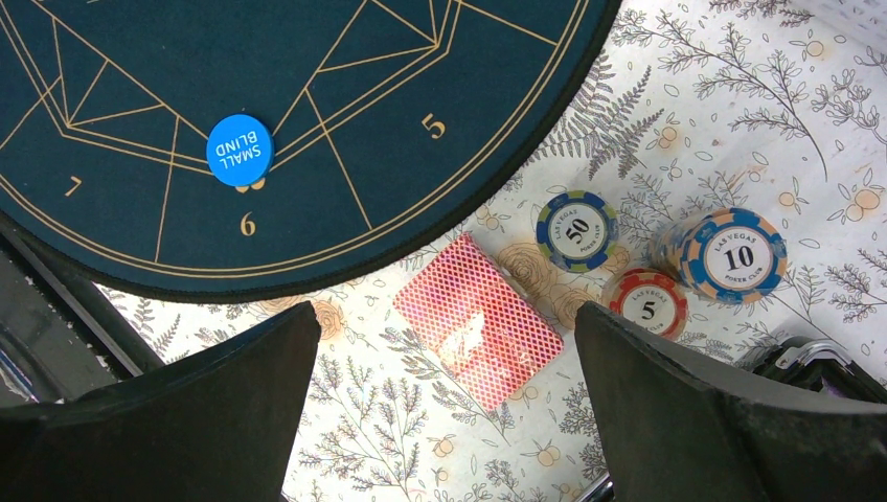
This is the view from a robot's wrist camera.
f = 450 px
If someone viewed this photo upside down, would the blue disc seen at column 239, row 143 look higher than the red-backed card deck to them?
=> no
If the blue disc and the red-backed card deck exchange spots in this image, where does the blue disc sit relative to the red-backed card deck, left or right?
=> right
Which way could the red-backed card deck slide in the image and risk hitting the blue disc, right or left?
=> left
